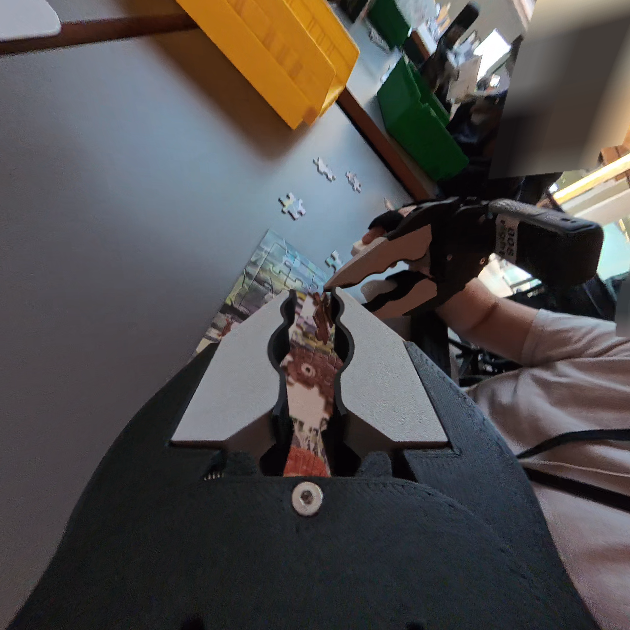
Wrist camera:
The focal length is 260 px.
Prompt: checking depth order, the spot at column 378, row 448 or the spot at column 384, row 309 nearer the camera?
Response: spot at column 378, row 448

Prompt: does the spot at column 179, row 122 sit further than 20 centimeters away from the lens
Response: Yes

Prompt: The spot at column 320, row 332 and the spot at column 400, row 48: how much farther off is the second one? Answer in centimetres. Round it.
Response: 117

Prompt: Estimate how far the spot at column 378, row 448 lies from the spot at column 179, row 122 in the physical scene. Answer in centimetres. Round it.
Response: 36

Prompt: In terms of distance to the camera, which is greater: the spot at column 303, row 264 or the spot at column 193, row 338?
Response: spot at column 303, row 264

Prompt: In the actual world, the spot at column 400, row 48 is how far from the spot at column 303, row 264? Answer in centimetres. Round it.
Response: 177

